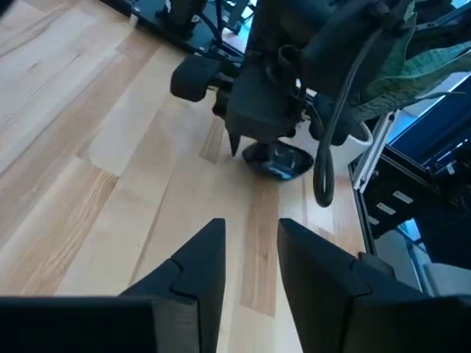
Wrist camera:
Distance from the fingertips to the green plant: 360 mm.
